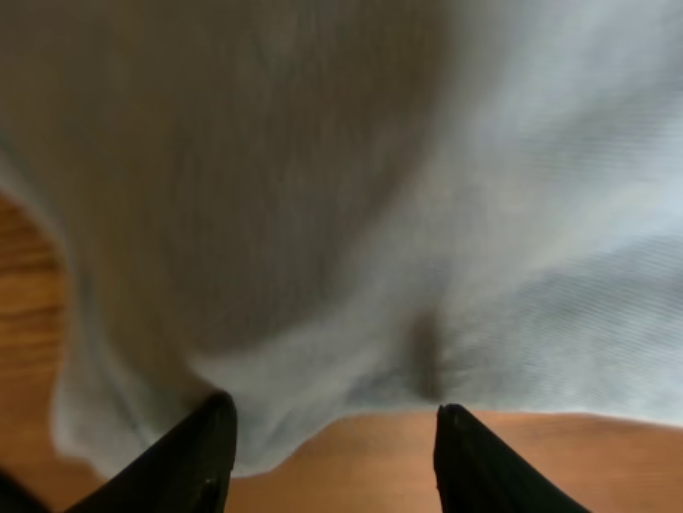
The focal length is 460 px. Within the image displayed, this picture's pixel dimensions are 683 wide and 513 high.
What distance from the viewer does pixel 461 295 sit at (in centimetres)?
10.4

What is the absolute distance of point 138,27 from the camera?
0.250ft

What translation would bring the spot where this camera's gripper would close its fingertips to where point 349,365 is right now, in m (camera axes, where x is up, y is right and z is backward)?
(0.007, 0.003, -0.021)

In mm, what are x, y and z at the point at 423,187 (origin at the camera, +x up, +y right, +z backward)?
(13, 16, -90)

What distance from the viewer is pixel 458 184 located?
90 mm

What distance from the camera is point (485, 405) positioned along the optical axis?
0.126 metres

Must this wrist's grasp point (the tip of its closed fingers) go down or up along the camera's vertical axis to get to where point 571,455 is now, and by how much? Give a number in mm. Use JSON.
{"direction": "down", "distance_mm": 26}

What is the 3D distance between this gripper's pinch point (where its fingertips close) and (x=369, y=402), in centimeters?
3.2

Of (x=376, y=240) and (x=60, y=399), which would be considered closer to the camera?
(x=376, y=240)

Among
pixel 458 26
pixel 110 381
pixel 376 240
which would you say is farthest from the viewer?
pixel 110 381

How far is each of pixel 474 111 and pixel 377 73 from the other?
1.9cm

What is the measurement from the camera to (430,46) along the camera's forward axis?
0.077m

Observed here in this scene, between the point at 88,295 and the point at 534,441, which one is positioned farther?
the point at 534,441

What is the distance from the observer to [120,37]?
3.03 inches

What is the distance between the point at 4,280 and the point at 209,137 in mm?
64

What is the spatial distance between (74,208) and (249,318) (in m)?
0.044

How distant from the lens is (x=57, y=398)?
0.421 feet

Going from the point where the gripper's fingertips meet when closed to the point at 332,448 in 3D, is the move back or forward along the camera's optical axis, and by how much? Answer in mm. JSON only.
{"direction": "forward", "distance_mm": 44}

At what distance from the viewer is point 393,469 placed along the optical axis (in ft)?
0.474

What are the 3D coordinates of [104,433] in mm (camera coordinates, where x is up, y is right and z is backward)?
(-52, -70, -135)

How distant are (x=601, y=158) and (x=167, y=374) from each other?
110mm

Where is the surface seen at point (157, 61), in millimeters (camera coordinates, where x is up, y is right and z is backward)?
(33, -32, -79)

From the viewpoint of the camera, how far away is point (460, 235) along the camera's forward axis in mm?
95

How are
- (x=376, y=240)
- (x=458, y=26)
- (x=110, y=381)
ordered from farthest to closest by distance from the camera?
(x=110, y=381)
(x=376, y=240)
(x=458, y=26)

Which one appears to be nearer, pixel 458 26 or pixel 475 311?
pixel 458 26

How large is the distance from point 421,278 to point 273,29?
2.24 inches

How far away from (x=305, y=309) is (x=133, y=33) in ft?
0.206
